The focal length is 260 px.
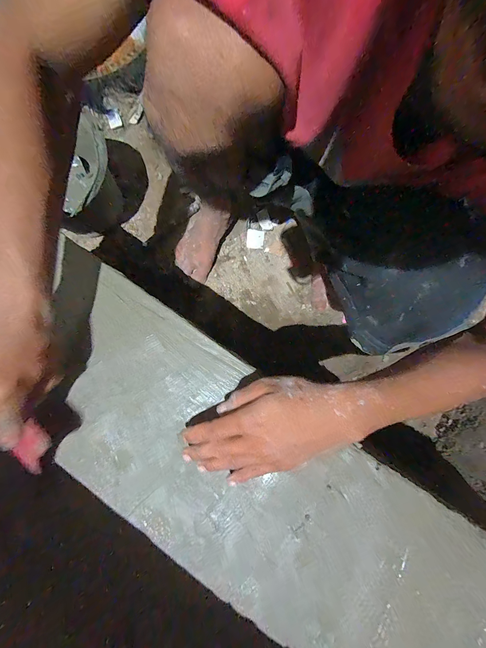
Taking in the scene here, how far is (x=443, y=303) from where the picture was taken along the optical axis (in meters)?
0.30

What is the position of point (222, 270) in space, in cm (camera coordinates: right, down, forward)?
(-5.0, -13.1, 63.3)

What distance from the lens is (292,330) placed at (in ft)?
2.01

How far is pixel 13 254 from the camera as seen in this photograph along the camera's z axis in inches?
10.72

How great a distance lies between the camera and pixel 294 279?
0.64 m

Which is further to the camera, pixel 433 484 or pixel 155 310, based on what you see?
pixel 433 484

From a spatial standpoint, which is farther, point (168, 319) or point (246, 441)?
point (168, 319)

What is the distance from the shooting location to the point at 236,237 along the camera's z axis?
657 millimetres

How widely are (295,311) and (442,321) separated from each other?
0.34 m

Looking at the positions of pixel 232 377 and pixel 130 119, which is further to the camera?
pixel 130 119

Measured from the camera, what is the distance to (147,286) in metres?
0.61

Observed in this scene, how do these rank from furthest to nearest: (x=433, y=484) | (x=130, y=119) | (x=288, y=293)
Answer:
(x=130, y=119), (x=288, y=293), (x=433, y=484)

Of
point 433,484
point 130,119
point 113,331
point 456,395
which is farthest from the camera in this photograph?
point 130,119

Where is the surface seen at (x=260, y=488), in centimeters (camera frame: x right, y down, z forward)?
(2.1, 20.1, 31.9)

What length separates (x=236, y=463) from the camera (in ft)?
0.93

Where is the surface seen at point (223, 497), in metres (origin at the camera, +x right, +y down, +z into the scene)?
(-0.024, 0.212, 0.317)

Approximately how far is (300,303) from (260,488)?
417 mm

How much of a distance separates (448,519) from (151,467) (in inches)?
14.20

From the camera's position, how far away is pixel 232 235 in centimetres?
65.5

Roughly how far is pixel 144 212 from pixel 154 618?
2.591ft

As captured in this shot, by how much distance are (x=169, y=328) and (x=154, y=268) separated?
0.32 meters

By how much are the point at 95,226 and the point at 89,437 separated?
0.50 meters

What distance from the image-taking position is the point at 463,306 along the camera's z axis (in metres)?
0.29
